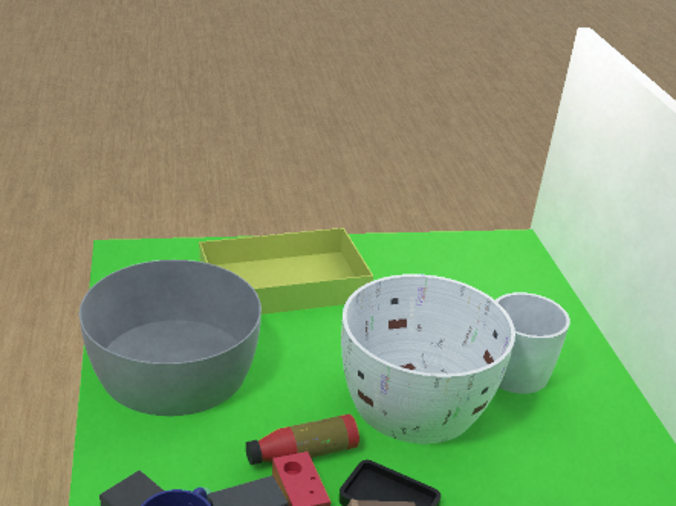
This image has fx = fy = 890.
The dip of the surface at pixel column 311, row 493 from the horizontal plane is 0 deg.
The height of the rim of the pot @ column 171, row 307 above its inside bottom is 98mm.
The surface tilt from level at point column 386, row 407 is 79 deg.
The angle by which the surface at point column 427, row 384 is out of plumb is 1 deg.
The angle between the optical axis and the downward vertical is 59 deg.
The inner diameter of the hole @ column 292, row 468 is 23mm.
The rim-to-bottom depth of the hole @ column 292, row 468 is 16mm.
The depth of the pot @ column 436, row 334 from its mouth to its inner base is 133mm.
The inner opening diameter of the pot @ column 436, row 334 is 216mm.
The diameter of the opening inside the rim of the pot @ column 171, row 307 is 241mm.
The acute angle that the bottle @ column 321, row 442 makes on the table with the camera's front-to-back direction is 65 deg.
